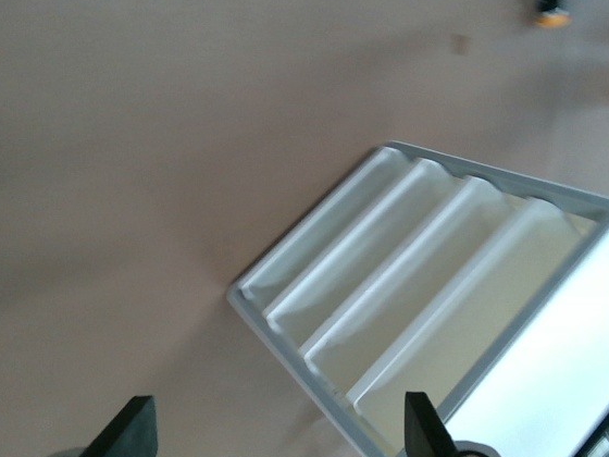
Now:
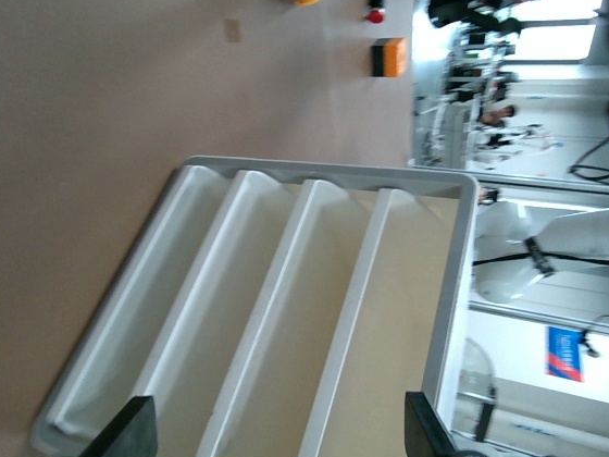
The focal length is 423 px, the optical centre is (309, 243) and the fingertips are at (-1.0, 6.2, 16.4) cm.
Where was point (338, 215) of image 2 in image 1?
[491, 213]
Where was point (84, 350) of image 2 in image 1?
[270, 253]
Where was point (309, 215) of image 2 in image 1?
[463, 206]
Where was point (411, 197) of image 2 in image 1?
[558, 211]
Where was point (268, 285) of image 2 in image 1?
[403, 244]
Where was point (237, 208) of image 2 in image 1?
[408, 186]
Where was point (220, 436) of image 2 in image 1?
[327, 333]
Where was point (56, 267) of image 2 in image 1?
[273, 191]
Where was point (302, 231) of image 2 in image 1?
[453, 216]
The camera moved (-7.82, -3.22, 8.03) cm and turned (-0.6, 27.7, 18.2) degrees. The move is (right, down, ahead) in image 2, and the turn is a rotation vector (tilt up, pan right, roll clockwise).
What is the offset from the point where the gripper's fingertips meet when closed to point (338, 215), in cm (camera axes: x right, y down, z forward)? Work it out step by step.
In image 1: (491, 213)
Lens distortion: small
Without the rotation = (491, 213) rotated by (0.6, -27.7, -18.2) degrees = (262, 191)
Disparity in x = 262 - 338 = -76 px
Pixels from centre = 262 - 309 = -47 px
Depth = (focal length * move right - pixels from centre * move ahead) / disparity = (423 * (-7.82) - (-47) * 8.03) / (-76) = (-3307.86 - (-377.41)) / (-76) = -2930.45 / (-76) = 38.6 cm
Right of the camera = (x - centre x) * depth / focal length = (338 - 309) * 38.6 / 423 = 2.6 cm
Down from the camera = (y - centre y) * depth / focal length = (215 - 243) * 38.6 / 423 = -2.6 cm
Offset = (right, down, depth) - fingertips = (2.6, -2.6, 38.6) - (-1.0, 6.2, 16.4) = (3.6, -8.8, 22.2) cm
Is that point where the fingertips would close? no
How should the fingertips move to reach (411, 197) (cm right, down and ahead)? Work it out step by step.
In image 1: (558, 211)
Lens distortion: small
Without the rotation = (558, 211) rotated by (0.6, -27.7, -18.2) degrees = (313, 175)
Disparity in x = 313 - 411 = -98 px
Pixels from centre = 313 - 309 = 4 px
Depth = (focal length * move right - pixels from centre * move ahead) / disparity = (423 * (-7.82) - 4 * 8.03) / (-98) = (-3307.86 - 32.12) / (-98) = -3339.98 / (-98) = 34.1 cm
Right of the camera = (x - centre x) * depth / focal length = (411 - 309) * 34.1 / 423 = 8.2 cm
Down from the camera = (y - centre y) * depth / focal length = (197 - 243) * 34.1 / 423 = -3.7 cm
Offset = (right, down, depth) - fingertips = (8.2, -3.7, 34.1) - (-1.0, 6.2, 16.4) = (9.2, -9.9, 17.7) cm
Is that point where the fingertips would close? no
